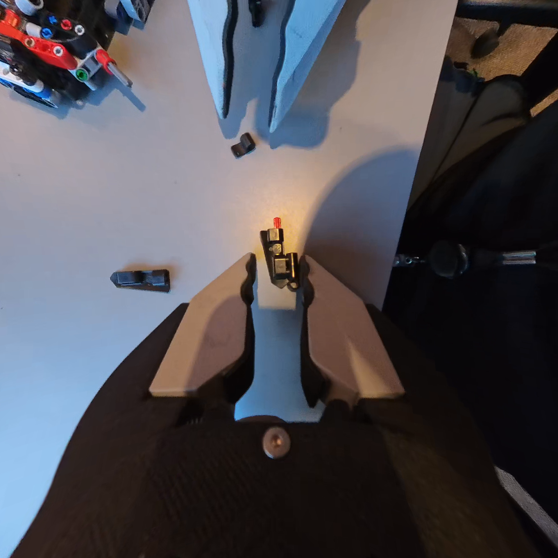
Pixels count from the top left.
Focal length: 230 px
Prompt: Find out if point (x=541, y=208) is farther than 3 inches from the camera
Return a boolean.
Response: True

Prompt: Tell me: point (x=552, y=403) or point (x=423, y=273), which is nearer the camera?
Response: Point (x=552, y=403) is closer to the camera.

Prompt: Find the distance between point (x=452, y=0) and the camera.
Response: Somewhere near 6.1 inches.

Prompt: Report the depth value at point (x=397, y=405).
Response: Looks like 2.4 inches.

